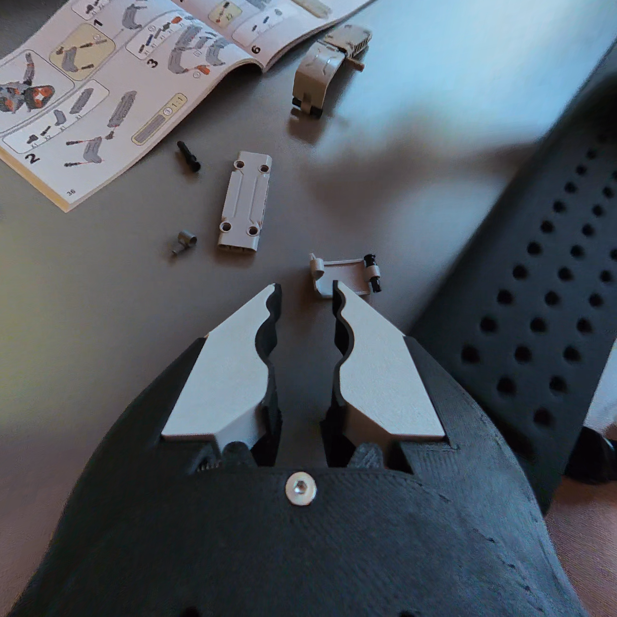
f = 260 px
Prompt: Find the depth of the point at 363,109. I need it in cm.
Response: 21.1cm

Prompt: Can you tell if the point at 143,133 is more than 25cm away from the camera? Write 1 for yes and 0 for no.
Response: 0

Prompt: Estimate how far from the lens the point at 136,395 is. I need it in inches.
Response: 5.2in

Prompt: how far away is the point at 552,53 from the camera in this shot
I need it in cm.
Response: 26.6cm

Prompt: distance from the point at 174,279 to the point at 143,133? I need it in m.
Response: 0.107m

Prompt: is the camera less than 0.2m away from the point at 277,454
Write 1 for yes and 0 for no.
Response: 1

